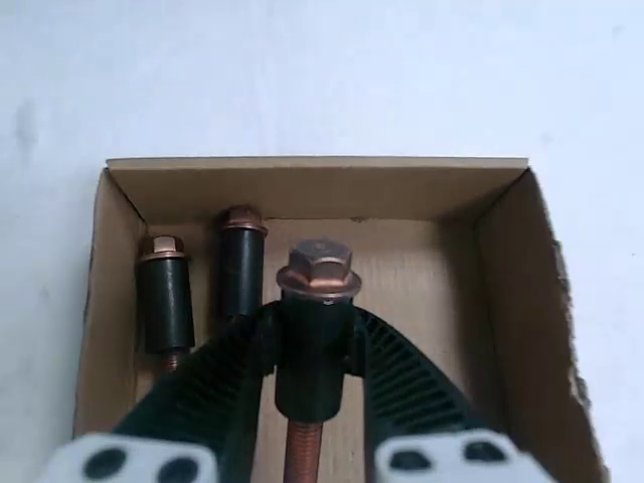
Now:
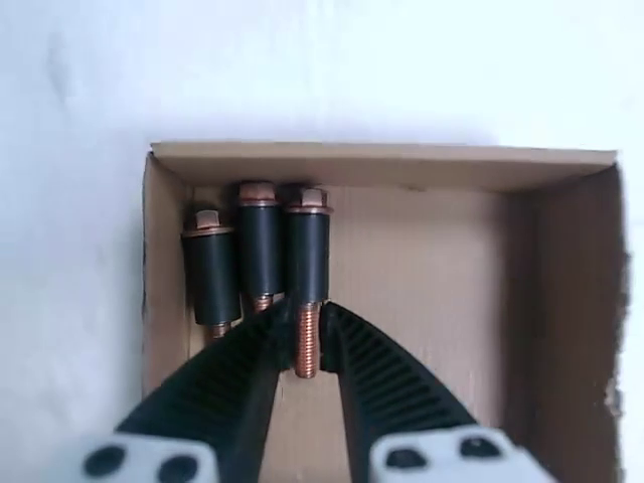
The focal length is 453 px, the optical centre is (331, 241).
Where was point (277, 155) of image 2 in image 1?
[230, 165]
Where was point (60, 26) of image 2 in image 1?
[31, 92]
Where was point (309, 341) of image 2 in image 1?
hidden
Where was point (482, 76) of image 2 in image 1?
[412, 127]
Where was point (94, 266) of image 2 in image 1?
[39, 308]
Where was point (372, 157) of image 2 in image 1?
[319, 165]
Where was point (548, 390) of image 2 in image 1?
[515, 403]
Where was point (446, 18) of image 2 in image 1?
[376, 84]
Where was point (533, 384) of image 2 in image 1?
[501, 404]
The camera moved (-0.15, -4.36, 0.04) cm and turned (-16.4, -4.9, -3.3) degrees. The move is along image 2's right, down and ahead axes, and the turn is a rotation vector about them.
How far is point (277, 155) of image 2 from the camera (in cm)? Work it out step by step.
Match in image 1: (230, 165)
Lens distortion: small
Without the rotation = (230, 165) rotated by (16.4, 4.9, 3.3) degrees = (271, 18)
Disparity in y = 18 − 155 = -137 px
Pixels from centre = 18 − 241 = -223 px
Depth = (focal length × move down − pixels from centre × move ahead) / disparity = (453 × (-4.36) − (-223) × 0.04) / (-137) = (-1975.08 − (-8.92)) / (-137) = -1966.16 / (-137) = 14.4 cm
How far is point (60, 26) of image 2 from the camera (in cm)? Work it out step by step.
Match in image 1: (31, 92)
Lens distortion: small
Without the rotation = (31, 92) rotated by (16.4, 4.9, 3.3) degrees = (57, -77)
Disparity in y = -77 − 26 = -103 px
Pixels from centre = -77 − 241 = -318 px
Depth = (focal length × move down − pixels from centre × move ahead) / disparity = (453 × (-4.36) − (-318) × 0.04) / (-103) = (-1975.08 − (-12.72)) / (-103) = -1962.36 / (-103) = 19.1 cm
